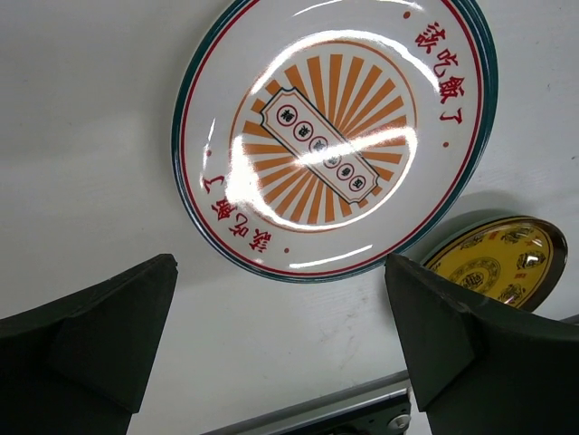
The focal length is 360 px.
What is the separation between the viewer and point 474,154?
0.715 ft

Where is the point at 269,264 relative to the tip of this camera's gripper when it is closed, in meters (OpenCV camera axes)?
(-0.009, 0.010, 0.073)

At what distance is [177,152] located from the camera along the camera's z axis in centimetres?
16.9

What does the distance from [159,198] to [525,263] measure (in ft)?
0.982

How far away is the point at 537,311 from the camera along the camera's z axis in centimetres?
37.5

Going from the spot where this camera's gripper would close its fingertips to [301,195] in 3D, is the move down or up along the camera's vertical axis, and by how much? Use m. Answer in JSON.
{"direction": "up", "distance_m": 0.033}

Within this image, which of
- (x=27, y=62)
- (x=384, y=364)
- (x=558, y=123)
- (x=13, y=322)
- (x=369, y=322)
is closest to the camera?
(x=13, y=322)

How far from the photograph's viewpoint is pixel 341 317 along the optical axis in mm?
302

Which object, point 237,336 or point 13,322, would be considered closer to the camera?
point 13,322

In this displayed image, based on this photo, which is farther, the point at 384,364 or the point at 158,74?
the point at 384,364

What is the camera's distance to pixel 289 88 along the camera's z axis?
17.9 centimetres

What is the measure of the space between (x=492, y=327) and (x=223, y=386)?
0.291 meters

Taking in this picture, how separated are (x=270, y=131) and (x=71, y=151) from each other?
0.335 ft

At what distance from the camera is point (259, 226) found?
0.703 ft

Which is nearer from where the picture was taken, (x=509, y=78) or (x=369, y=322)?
(x=509, y=78)

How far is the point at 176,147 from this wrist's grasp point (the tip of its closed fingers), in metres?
0.074

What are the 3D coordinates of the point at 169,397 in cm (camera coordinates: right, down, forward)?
(-10.6, 15.1, 30.5)

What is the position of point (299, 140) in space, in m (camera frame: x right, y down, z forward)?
(0.004, -0.046, 0.196)

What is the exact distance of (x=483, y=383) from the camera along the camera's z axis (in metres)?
0.075

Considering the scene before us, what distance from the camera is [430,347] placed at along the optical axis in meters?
0.104

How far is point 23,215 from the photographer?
190 millimetres

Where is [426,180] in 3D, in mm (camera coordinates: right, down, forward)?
(87, -27, 227)

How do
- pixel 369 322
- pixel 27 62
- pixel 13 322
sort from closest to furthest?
pixel 13 322, pixel 27 62, pixel 369 322

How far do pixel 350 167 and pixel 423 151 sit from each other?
4.8 centimetres

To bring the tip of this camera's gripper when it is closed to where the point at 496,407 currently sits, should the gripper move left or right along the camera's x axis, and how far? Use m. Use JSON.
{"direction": "right", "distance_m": 0.048}

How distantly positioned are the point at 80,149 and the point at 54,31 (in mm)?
53

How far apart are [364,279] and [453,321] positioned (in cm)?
19.6
